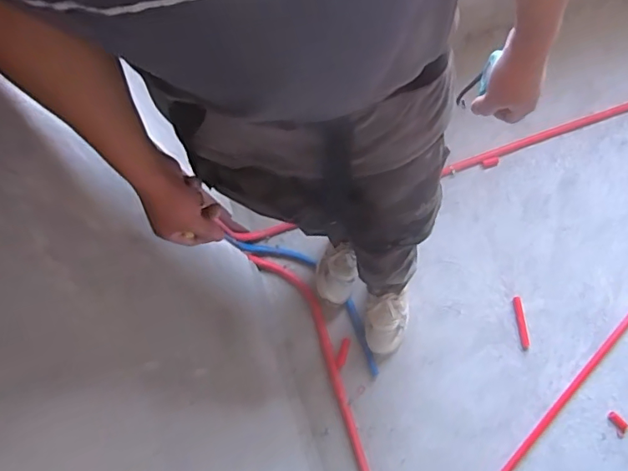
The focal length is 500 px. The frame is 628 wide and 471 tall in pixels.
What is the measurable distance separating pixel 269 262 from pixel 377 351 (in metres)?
0.39

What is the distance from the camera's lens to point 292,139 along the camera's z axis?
533mm

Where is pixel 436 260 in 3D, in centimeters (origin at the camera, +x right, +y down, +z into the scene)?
(35.3, 7.2, 139.5)

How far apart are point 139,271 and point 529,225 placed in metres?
1.10

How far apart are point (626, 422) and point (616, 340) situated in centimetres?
22.4

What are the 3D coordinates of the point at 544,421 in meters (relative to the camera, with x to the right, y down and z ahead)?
(0.627, 0.510, 1.256)

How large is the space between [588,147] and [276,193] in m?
1.14

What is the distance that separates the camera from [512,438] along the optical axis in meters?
1.24

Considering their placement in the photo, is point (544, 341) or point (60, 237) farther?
point (544, 341)

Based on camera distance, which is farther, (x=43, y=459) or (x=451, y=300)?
(x=451, y=300)

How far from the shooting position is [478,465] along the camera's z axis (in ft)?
4.02

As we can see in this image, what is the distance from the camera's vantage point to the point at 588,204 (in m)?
1.37

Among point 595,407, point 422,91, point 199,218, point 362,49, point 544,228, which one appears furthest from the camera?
point 544,228

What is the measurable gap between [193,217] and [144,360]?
17.6 centimetres

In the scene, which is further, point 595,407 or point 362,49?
point 595,407

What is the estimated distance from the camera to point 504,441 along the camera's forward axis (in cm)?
124.1

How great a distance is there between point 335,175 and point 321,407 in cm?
92.9

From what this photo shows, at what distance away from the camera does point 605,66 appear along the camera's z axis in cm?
149.8

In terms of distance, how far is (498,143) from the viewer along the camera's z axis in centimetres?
146.6

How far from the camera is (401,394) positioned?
1326 mm

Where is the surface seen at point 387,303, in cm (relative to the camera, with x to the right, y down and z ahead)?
(19.4, 17.9, 129.0)

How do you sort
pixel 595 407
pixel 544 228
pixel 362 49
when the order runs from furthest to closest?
pixel 544 228, pixel 595 407, pixel 362 49

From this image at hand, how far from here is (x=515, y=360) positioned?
129.4 cm
